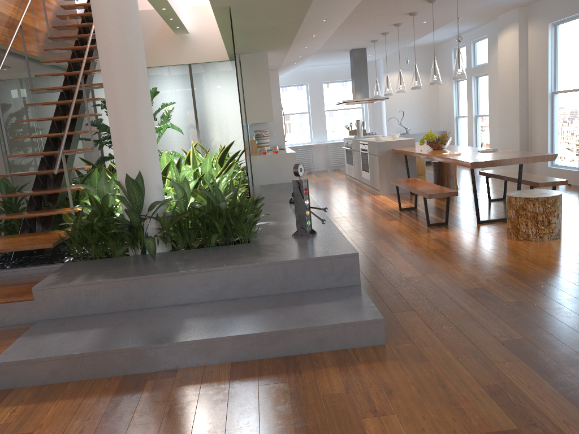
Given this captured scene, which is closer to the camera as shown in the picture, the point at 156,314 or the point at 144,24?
the point at 156,314

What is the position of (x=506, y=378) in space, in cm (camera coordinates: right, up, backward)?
(100, -74, -230)

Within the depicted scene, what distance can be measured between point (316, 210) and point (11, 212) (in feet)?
9.33

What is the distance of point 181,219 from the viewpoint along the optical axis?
3.87m

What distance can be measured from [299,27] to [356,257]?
3283 mm

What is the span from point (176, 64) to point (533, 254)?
577cm

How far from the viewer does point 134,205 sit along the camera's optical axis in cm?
366

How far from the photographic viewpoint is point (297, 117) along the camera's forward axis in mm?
12483

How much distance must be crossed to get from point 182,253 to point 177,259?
0.17 metres

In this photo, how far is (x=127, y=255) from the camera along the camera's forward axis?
12.8 ft

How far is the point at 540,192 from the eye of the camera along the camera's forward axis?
4.62 meters

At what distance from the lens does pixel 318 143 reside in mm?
12341

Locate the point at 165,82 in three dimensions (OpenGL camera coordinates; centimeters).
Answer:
(-192, 209, -777)

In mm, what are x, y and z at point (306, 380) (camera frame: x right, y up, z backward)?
(82, -800, -2451)

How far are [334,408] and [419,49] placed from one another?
36.3 ft

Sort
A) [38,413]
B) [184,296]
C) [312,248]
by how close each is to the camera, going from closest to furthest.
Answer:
[38,413] → [184,296] → [312,248]

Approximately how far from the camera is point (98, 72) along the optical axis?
222 inches

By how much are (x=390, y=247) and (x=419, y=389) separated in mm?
2530

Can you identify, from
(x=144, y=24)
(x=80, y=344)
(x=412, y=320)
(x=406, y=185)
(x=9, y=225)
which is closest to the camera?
(x=80, y=344)

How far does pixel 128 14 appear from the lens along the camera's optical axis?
3.55 meters

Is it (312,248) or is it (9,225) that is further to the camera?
(9,225)

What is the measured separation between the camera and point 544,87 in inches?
303

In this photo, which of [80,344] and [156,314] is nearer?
[80,344]
